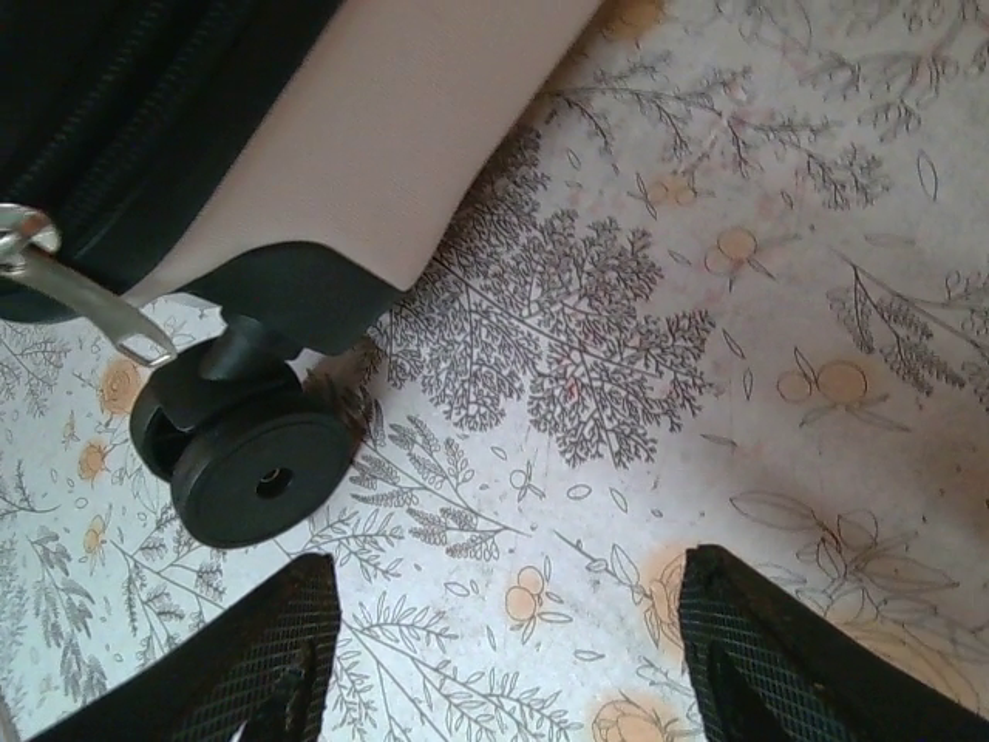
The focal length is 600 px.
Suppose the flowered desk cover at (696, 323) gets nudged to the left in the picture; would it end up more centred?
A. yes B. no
A. yes
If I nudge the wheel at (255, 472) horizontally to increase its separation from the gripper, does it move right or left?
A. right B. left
B. left
